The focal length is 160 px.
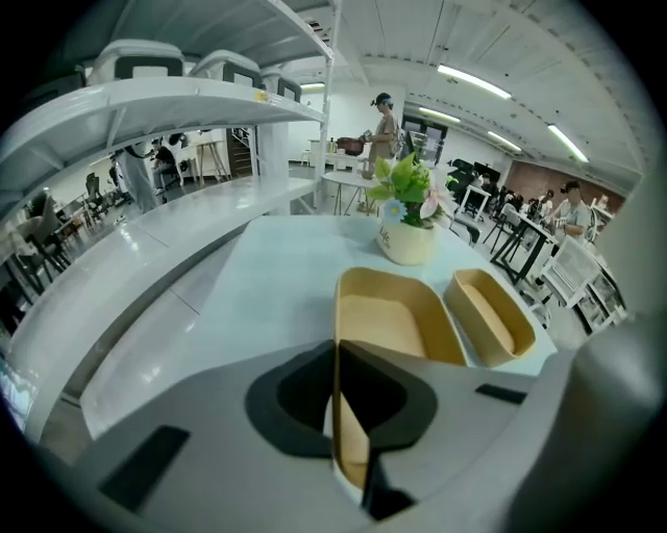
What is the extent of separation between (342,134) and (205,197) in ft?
14.455

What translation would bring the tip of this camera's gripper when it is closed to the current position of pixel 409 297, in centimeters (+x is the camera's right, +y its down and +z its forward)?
(7.3, -1.9, 4.8)

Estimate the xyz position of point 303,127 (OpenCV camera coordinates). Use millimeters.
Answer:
(-838, -3856, 3508)

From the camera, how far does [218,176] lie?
2329 millimetres

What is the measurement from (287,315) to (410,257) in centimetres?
23.7

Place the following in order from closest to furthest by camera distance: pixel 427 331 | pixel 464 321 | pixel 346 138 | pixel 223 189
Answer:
pixel 427 331
pixel 464 321
pixel 223 189
pixel 346 138

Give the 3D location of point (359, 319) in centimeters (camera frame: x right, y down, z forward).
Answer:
(2.4, 5.2, 14.5)

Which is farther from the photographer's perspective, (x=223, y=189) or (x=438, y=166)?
(x=223, y=189)

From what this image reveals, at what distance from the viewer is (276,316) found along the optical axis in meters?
0.182

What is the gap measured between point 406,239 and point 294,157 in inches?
202.78

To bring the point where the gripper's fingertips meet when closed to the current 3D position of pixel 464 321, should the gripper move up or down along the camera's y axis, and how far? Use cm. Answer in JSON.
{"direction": "down", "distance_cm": 2.9}

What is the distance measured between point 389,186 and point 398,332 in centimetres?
23.0

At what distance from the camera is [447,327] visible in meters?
0.129

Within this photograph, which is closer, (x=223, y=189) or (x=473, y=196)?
(x=223, y=189)

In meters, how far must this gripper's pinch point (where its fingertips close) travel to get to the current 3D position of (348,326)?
0.031

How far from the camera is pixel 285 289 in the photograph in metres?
0.216

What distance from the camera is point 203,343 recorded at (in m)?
0.138

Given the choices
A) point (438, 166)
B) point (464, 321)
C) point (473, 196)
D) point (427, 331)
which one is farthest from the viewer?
point (473, 196)

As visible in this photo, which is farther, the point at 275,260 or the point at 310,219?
the point at 310,219

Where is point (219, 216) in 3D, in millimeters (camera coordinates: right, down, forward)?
(-384, -165, 447)

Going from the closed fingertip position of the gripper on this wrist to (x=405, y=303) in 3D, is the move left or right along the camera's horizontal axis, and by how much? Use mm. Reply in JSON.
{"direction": "right", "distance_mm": 71}

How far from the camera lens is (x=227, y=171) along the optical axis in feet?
7.734

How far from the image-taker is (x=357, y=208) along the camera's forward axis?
7.826 ft

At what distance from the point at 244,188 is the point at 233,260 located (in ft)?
2.289

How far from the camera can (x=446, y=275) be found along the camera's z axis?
0.279m

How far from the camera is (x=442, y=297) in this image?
0.765 feet

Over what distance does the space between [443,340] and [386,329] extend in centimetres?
6.0
